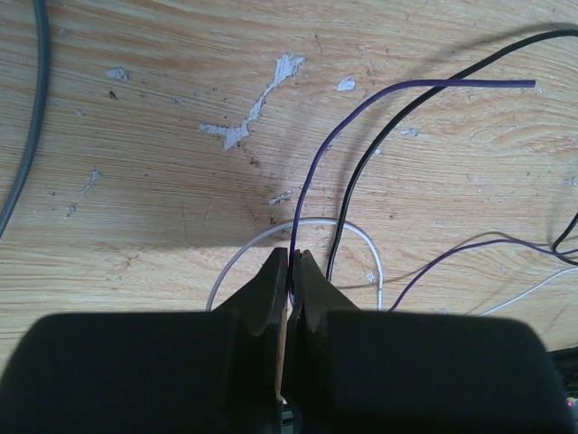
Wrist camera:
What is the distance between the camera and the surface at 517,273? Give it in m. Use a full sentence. In camera coordinates, the surface at 517,273 has a depth of 0.249 m.
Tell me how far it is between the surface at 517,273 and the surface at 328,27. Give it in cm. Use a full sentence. The segment joining the surface at 517,273 and the surface at 328,27 has a length of 22.6 cm.
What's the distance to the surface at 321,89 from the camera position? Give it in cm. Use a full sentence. Relative to the camera, the surface at 321,89 sits at a depth of 12.5 cm.
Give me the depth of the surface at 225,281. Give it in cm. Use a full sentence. Seen from the camera, the surface at 225,281 lies at a depth of 16.1 cm.
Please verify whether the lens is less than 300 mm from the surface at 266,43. yep
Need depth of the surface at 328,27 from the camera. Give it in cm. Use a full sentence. From the viewpoint of this photo, the surface at 328,27 is 11.4 cm away.
